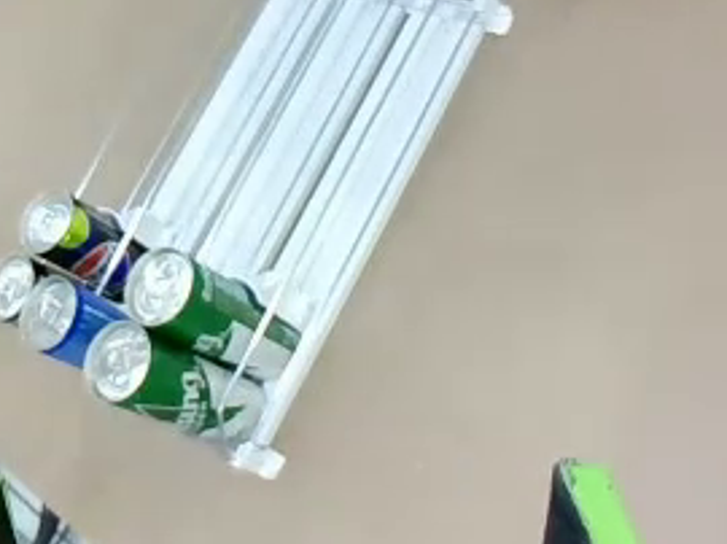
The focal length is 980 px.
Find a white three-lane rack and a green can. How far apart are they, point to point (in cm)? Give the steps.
White three-lane rack: at (281, 171), depth ≈ 75.8 cm
Green can: at (203, 311), depth ≈ 58.8 cm
Difference across the image ≈ 9.7 cm
Depth difference = 75.8 - 58.8 = 17.0 cm
Distance = sqrt(difference across the image^2 + depth difference^2) = sqrt(9.7^2 + 17.0^2) = 19.6 cm
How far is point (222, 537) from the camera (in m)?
0.656
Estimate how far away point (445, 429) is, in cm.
60.5
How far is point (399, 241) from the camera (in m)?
0.681
